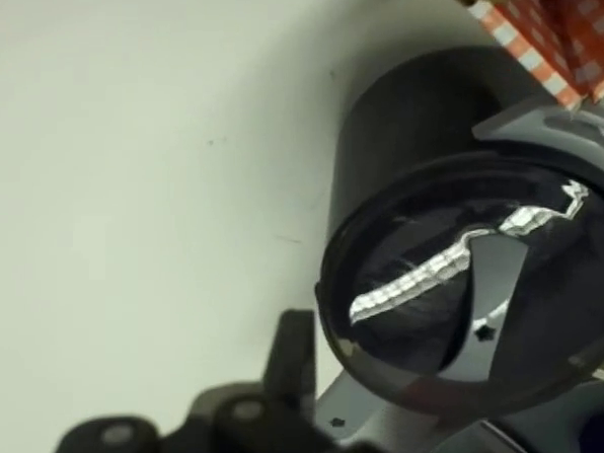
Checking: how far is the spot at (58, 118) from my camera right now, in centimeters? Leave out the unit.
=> 32.1
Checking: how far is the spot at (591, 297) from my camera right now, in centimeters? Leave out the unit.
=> 24.5
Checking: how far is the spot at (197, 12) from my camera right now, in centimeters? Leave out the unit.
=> 29.3
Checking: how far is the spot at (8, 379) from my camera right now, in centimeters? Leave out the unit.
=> 41.4
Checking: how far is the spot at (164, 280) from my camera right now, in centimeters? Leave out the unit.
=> 37.3
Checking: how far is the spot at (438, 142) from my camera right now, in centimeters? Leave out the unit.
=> 22.8
